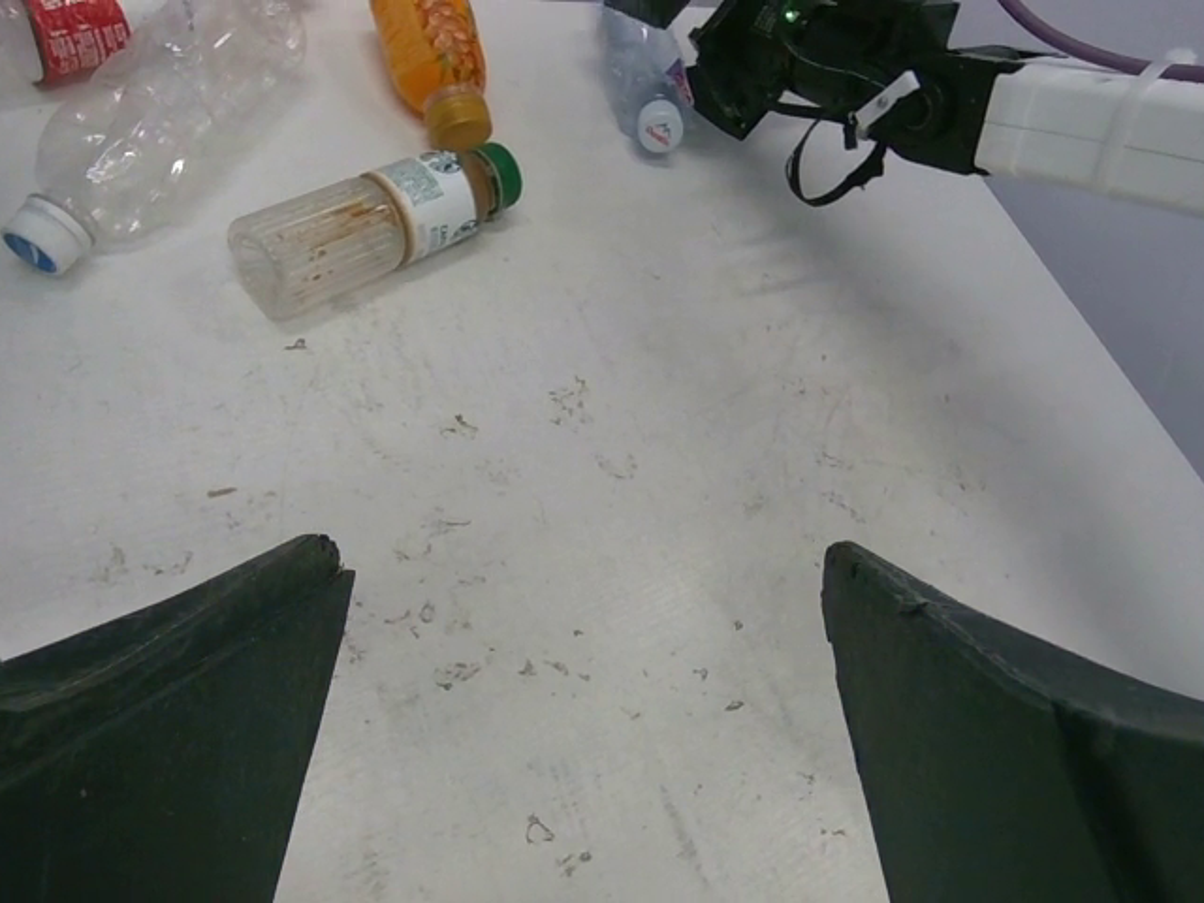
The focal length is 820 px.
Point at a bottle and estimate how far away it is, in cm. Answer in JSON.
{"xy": [332, 239], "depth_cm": 41.2}
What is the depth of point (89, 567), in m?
0.348
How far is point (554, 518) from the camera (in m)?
0.439
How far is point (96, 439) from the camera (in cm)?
37.2
